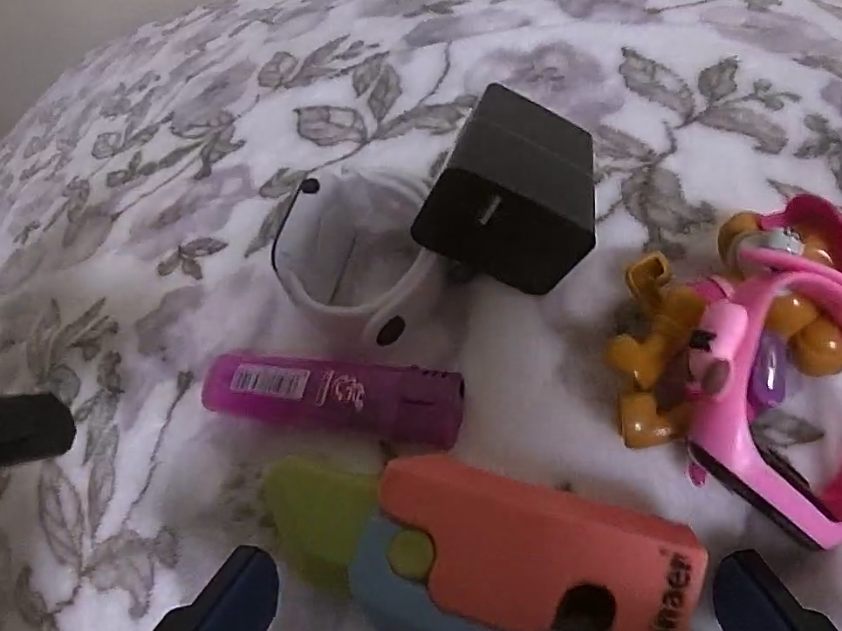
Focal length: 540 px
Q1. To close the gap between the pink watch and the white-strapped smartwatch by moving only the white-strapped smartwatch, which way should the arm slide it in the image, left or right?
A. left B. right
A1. B.

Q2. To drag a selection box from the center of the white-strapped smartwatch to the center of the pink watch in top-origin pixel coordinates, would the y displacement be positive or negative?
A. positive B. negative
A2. A.

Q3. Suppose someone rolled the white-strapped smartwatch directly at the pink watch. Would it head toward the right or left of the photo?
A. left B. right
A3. B.

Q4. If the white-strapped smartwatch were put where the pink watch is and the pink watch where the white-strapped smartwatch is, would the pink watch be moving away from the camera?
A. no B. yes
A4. B.

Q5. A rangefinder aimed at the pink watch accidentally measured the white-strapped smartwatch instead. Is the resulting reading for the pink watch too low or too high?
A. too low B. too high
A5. B.

